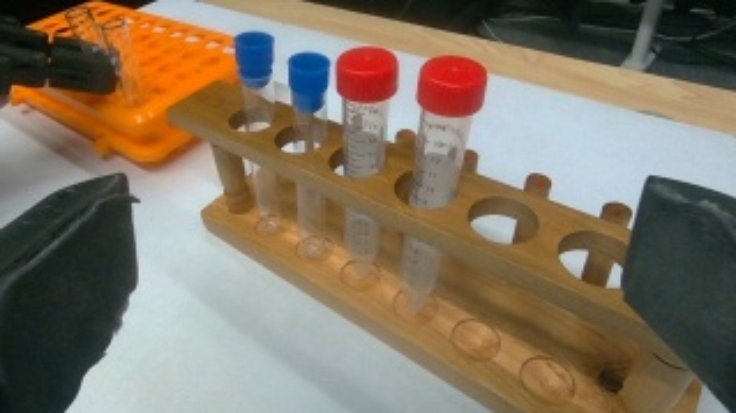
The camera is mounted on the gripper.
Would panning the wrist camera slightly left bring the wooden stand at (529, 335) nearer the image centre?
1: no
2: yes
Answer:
1
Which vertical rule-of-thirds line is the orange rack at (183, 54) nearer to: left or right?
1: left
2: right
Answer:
1
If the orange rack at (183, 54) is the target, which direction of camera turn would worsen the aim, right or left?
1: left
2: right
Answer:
2
